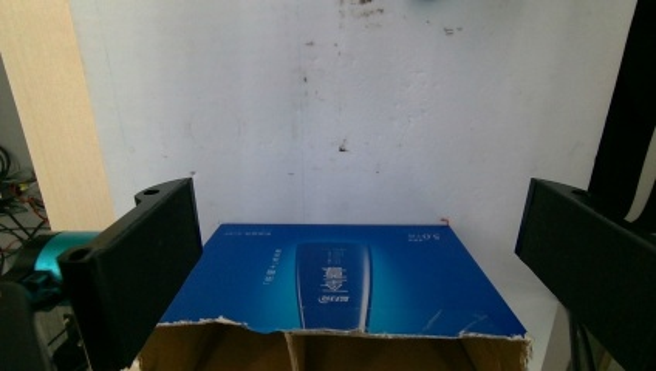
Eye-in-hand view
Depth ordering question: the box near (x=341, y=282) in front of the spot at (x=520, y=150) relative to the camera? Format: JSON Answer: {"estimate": true}
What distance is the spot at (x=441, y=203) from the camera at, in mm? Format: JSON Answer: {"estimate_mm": 353}
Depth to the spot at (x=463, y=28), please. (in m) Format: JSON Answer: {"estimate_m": 0.301}
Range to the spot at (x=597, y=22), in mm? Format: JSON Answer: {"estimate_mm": 300}
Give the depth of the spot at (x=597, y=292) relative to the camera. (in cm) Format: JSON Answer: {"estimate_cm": 7.5}
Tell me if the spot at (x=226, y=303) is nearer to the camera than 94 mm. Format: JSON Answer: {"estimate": false}
